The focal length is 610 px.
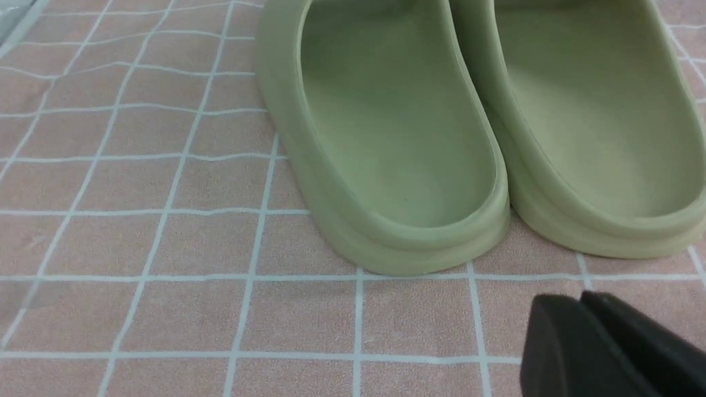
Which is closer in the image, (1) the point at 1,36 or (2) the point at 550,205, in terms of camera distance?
(2) the point at 550,205

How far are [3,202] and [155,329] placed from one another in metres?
0.125

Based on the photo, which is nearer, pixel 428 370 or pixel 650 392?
pixel 650 392

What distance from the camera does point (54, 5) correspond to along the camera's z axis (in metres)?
0.466

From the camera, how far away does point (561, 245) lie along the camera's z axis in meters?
0.280

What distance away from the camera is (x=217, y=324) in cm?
25.9

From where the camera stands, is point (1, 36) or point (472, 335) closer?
point (472, 335)

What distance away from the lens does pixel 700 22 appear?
402 millimetres

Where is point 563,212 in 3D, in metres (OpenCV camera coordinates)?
(0.090, 0.006, 0.266)

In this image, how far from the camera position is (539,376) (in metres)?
0.109

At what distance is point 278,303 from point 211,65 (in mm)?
195

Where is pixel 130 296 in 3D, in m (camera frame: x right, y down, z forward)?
(-0.098, 0.043, 0.271)

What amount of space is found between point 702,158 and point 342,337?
0.174m

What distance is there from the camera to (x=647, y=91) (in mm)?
310

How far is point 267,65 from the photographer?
0.335 meters

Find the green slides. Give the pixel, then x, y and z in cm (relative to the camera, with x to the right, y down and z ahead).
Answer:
(482, 106), at (6.2, -4.4, 29.5)

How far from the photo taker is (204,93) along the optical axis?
0.376 meters

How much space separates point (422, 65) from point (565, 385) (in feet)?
0.850
